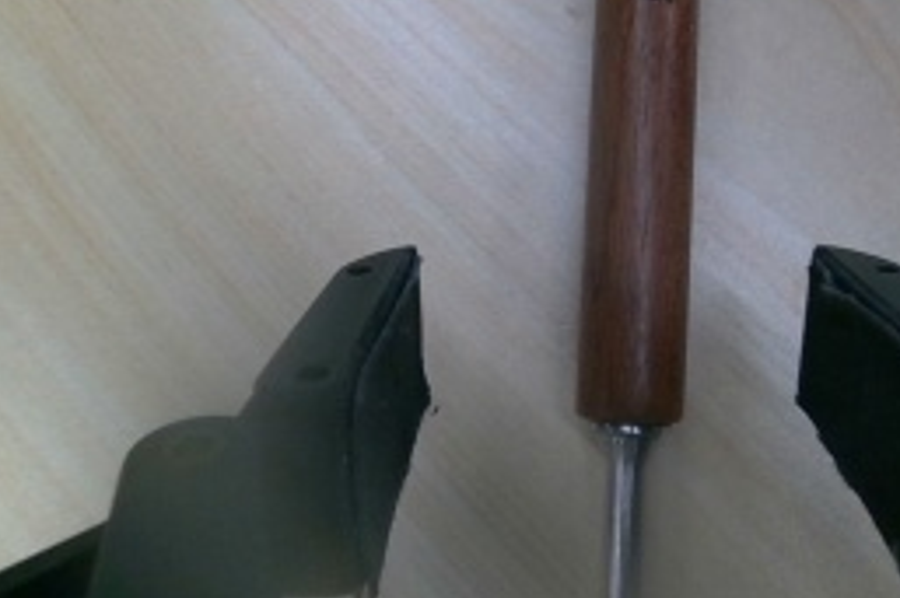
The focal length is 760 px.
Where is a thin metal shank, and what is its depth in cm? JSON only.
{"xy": [618, 554], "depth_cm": 12.5}
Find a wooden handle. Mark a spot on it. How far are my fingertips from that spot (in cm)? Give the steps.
Where the fingertips would meet: at (605, 299), depth ≈ 11.2 cm
Wooden handle: at (642, 134), depth ≈ 12.1 cm
Forward = object depth - fingertip depth = 12.1 - 11.2 = 0.9 cm
Right of the fingertips ≈ 0.7 cm
Down from the fingertips ≈ -2.6 cm
Total distance = √(forward² + right² + down²) = √(0.9² + 0.7² + (-2.6)²) = 2.8 cm
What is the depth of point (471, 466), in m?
0.130
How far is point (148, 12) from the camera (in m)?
0.144
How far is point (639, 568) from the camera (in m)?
0.127
